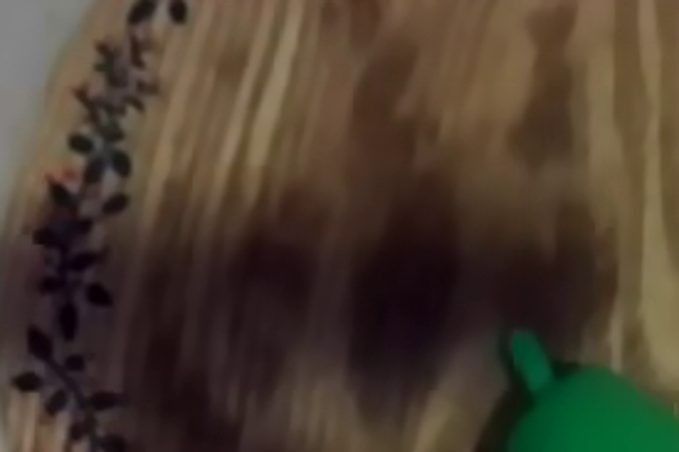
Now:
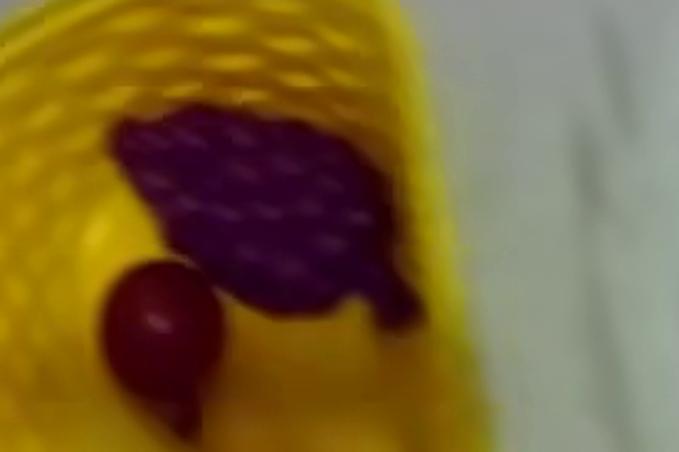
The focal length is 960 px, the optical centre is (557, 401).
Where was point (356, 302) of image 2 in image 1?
out of view
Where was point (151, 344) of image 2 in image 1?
out of view
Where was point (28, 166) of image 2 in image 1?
out of view
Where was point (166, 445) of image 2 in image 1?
out of view
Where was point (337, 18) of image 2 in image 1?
out of view
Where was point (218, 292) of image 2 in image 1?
out of view
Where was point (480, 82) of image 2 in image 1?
out of view
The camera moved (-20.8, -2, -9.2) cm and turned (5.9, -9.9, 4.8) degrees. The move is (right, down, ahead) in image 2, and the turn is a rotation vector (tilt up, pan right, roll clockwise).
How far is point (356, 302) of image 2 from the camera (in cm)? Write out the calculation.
In image 1: out of view, so can't triangulate
Depth ≈ 34.3 cm
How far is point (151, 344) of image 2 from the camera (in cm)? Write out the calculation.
In image 1: out of view, so can't triangulate
Depth ≈ 32.0 cm
